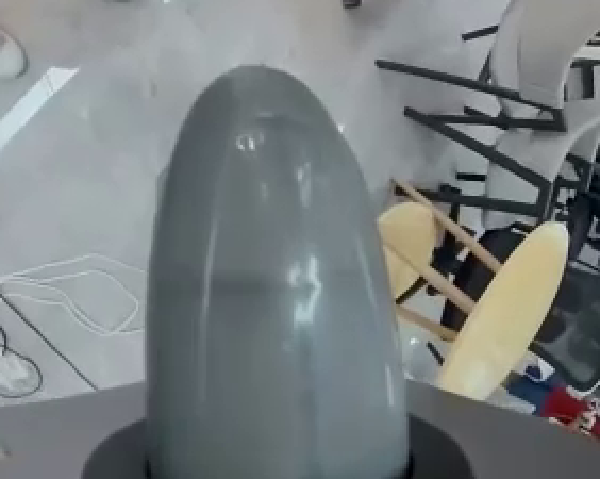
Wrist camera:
### The point at 490,9 — depth, in centimetres?
About 117.1cm.

### The point at 381,135 or the point at 152,164: which one is nearer the camera?
The point at 152,164.

### Given the point at 473,335 and the point at 173,69, return the one closer to the camera.
The point at 473,335.

### What distance separates the point at 513,130 from the camera, in centimetres?
About 86.0cm.

### What's the depth to the point at 24,309, in centimetres?
About 78.2cm.

### From the point at 490,9, how far is the point at 24,309, in centimetres?
About 221.8cm.

